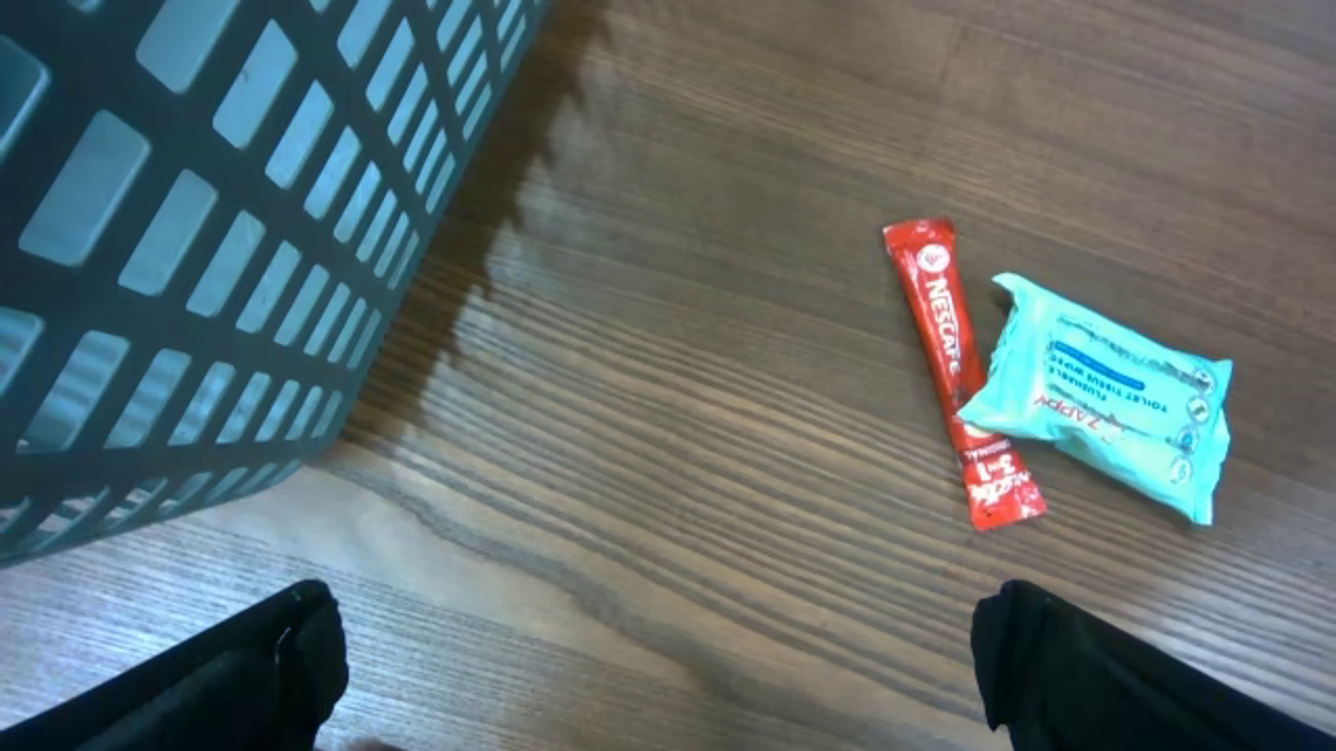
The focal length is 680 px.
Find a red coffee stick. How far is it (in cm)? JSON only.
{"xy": [921, 240], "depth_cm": 33.6}
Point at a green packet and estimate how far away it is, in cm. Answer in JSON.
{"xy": [1092, 389], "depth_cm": 30.6}
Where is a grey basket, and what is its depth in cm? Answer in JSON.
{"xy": [239, 134], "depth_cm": 14.9}
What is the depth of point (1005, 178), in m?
0.352
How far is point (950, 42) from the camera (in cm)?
36.1
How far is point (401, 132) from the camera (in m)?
0.231
